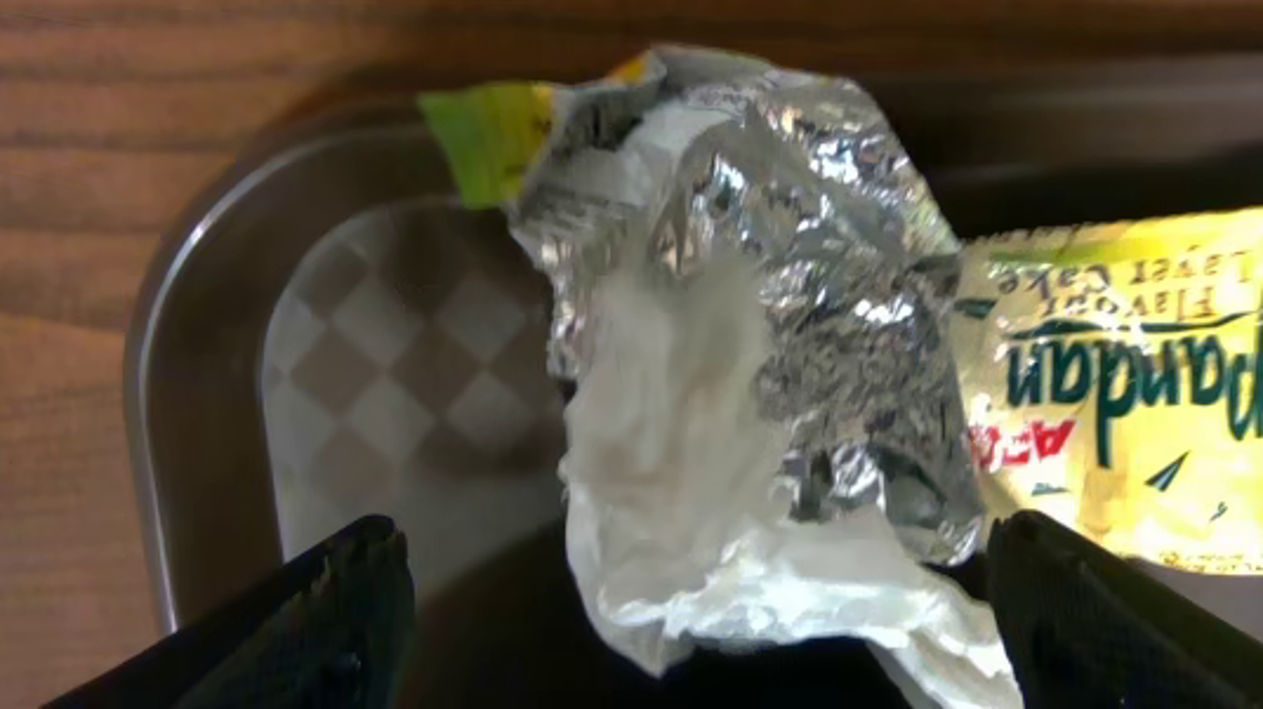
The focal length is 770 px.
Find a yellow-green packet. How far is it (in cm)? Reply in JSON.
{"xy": [1193, 359], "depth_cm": 11.8}
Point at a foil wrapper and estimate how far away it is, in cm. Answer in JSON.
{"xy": [717, 154], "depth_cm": 8.5}
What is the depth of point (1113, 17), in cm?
12.9
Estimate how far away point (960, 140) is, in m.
0.127
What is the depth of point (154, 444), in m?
0.119
